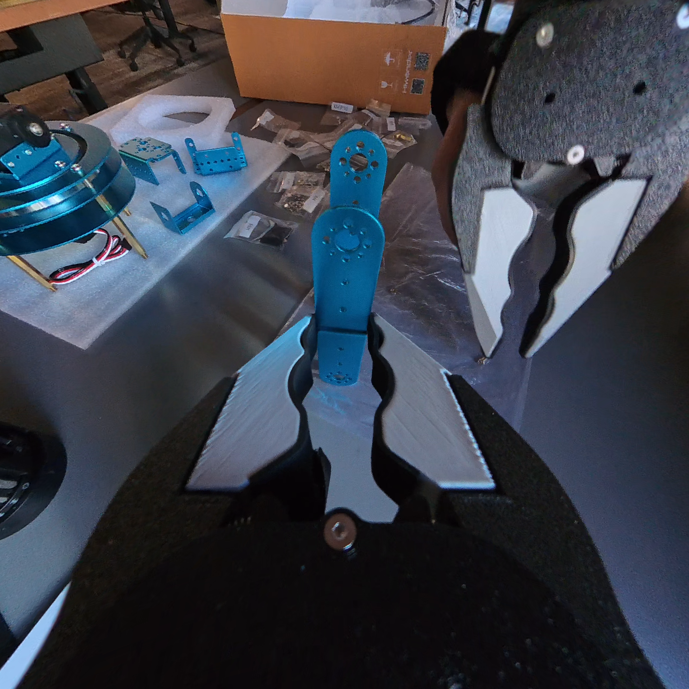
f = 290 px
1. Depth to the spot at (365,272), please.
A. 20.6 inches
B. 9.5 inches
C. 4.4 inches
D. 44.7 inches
C
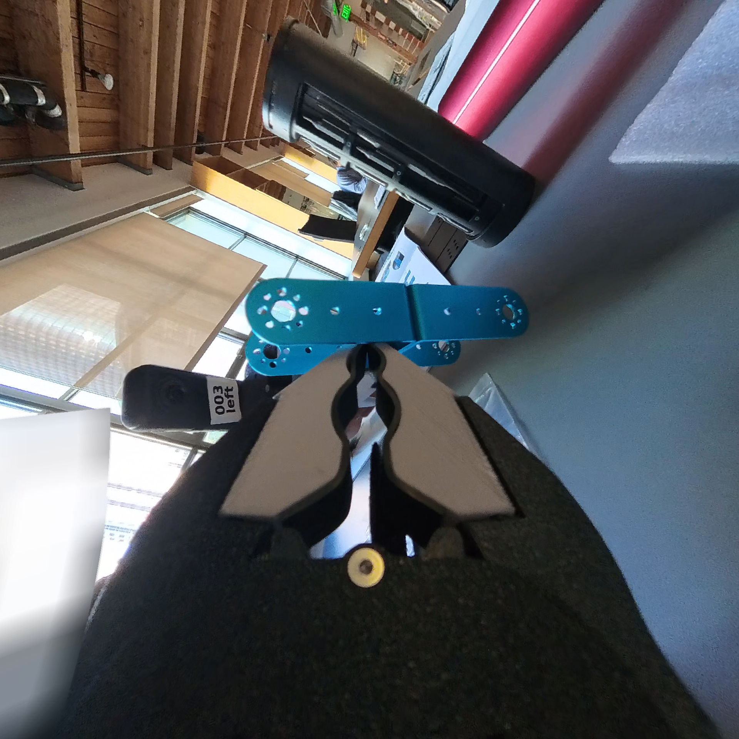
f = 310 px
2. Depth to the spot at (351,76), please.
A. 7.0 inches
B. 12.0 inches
A
